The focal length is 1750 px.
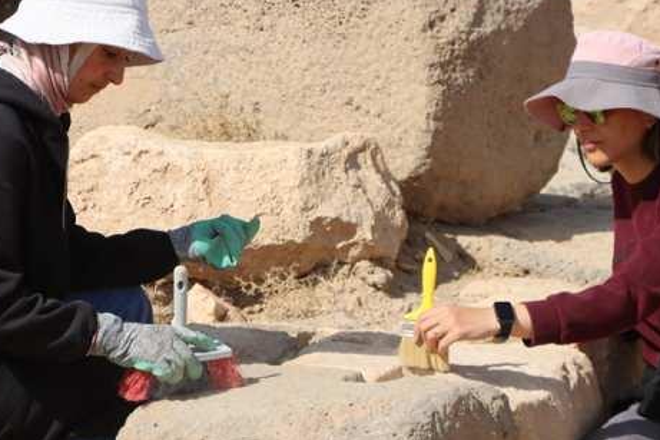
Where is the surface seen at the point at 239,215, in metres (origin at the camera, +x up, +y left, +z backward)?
(0.01, 0.26, -5.03)

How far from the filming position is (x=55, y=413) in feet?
12.1

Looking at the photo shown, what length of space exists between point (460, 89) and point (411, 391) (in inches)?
78.7

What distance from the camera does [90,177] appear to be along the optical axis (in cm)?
518

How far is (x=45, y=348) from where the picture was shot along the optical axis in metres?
3.52

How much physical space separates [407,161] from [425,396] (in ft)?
6.51

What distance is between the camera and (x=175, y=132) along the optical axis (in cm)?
558

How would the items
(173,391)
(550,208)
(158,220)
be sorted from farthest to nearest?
(550,208) > (158,220) > (173,391)

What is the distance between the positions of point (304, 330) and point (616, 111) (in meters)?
0.99

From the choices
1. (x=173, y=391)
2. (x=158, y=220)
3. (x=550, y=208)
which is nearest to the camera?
(x=173, y=391)

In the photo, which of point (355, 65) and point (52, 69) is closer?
point (52, 69)

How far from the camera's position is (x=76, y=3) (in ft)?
12.0

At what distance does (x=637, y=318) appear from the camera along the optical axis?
13.1 feet

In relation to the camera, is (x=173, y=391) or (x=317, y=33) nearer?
(x=173, y=391)

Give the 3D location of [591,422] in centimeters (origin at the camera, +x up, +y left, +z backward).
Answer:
(-50, -66, -435)

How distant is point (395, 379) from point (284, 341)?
1.80 feet

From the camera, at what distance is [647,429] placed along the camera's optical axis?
4.19 meters

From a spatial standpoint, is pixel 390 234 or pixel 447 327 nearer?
pixel 447 327

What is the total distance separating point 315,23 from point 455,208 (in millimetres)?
763

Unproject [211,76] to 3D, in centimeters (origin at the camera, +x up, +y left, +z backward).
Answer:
(45, 38, -560)

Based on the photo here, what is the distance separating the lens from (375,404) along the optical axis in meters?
3.44

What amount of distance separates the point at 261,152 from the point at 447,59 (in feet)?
2.19

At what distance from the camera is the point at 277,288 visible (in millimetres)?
5142
